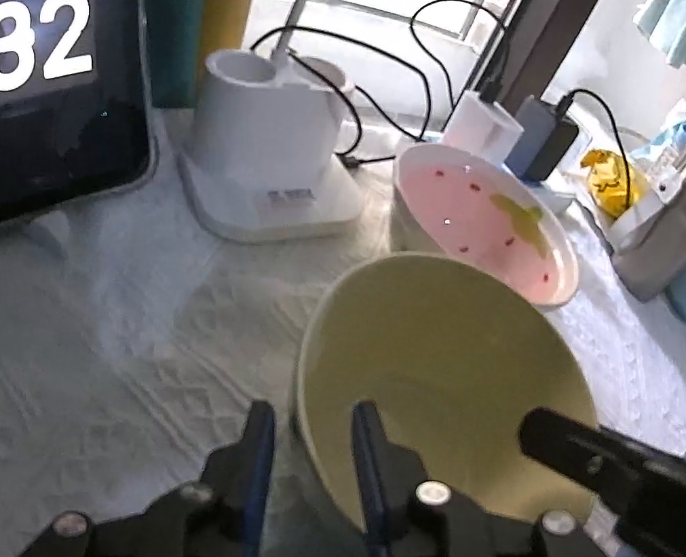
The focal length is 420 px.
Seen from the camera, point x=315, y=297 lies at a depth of 8.0 inches.
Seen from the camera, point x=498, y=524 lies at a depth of 2.6 inches.
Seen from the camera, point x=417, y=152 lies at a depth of 8.9 inches.
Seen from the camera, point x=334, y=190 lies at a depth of 9.8 inches.
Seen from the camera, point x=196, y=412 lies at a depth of 5.8 inches.
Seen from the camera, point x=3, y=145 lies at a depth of 5.4 inches.
